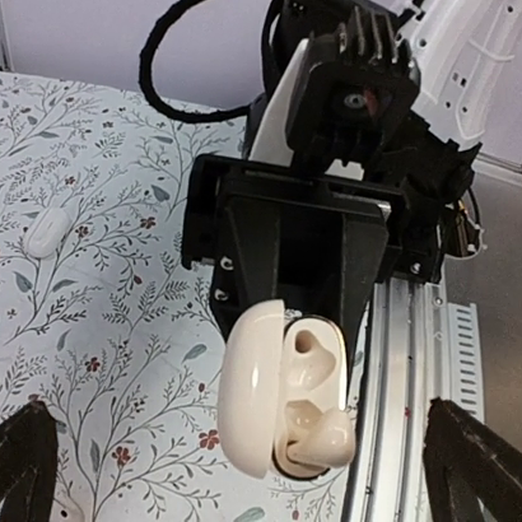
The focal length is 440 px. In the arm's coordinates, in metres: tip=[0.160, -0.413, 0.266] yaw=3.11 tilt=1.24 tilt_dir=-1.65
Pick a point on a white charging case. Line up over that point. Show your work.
White charging case: at (259, 408)
Where the gripper would land: (236, 440)
Offset right in the picture ≈ 0.006 m
Offset up in the picture ≈ 0.008 m
Picture right, in the arm's axes = (cos(yaw), sin(yaw)) = (cos(3.11), sin(3.11)) = (-1.000, 0.032)
Picture up, in the arm's axes = (-sin(yaw), cos(yaw)) = (-0.032, -1.000)
Move = offset right × picture right + offset up × picture up = 0.006 × (-1.000, 0.032) + 0.008 × (-0.032, -1.000) = (-0.006, -0.008) m
Goal = tip + move = (0.160, -0.413) + (-0.006, -0.008) = (0.154, -0.421) m
Length of the move = √((-0.006)² + (-0.008)²) = 0.010 m
Already lined up (within 0.02 m)? 0.010 < 0.02, so yes
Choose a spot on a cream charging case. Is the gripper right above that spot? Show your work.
Cream charging case: at (49, 228)
Where the gripper would land: (236, 440)
Offset right in the picture ≈ -0.176 m
Offset up in the picture ≈ 0.268 m
Picture right, in the arm's axes = (cos(yaw), sin(yaw)) = (cos(3.11), sin(3.11)) = (-1.000, 0.032)
Picture up, in the arm's axes = (-sin(yaw), cos(yaw)) = (-0.032, -1.000)
Move = offset right × picture right + offset up × picture up = -0.176 × (-1.000, 0.032) + 0.268 × (-0.032, -1.000) = (0.167, -0.274) m
Goal = tip + move = (0.160, -0.413) + (0.167, -0.274) = (0.327, -0.687) m
Length of the move = √(0.167² + (-0.274)²) = 0.321 m
Lined up (within 0.02 m)? 0.321 ≥ 0.02, so no
